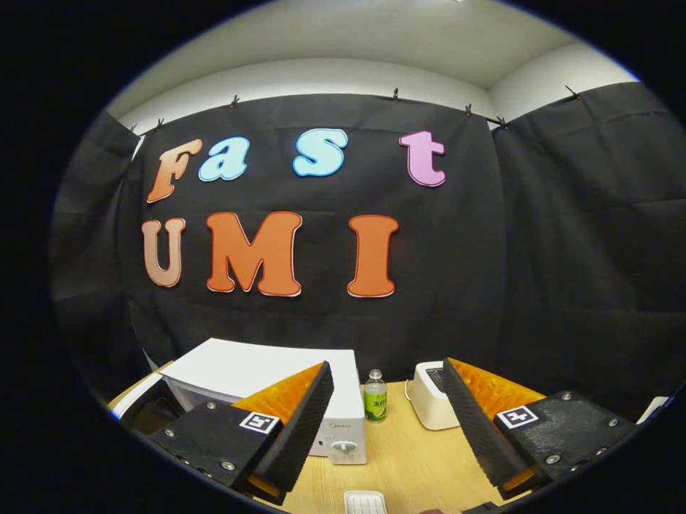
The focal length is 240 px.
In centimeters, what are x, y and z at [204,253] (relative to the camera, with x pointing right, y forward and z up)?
(-51.7, 73.6, 1.6)

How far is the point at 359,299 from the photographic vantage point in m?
0.753

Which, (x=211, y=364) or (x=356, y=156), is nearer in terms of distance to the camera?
(x=211, y=364)

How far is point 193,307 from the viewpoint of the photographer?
74.6 cm

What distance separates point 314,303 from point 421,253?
418 mm

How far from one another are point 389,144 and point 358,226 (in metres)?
0.388

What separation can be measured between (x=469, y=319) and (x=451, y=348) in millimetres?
147

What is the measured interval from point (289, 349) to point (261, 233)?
423 mm

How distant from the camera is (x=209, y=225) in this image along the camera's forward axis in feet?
2.390

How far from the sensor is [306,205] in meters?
0.737

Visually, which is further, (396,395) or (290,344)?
(290,344)

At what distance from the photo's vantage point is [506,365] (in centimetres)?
68.8

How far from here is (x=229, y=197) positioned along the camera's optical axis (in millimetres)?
736

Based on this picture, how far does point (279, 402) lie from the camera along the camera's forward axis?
3.62 inches

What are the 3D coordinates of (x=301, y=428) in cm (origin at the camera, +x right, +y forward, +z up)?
(-2.4, 7.5, -8.8)

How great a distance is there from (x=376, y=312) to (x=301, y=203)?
488 mm

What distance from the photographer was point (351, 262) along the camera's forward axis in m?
0.750

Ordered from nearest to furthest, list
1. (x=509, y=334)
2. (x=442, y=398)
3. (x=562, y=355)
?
1. (x=442, y=398)
2. (x=562, y=355)
3. (x=509, y=334)

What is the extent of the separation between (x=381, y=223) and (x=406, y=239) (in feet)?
0.354

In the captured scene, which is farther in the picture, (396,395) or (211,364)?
(396,395)

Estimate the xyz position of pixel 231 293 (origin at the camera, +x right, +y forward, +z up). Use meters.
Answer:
(-0.403, 0.742, -0.140)

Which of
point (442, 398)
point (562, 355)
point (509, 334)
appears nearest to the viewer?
point (442, 398)

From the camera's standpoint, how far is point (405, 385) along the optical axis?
25.64 inches
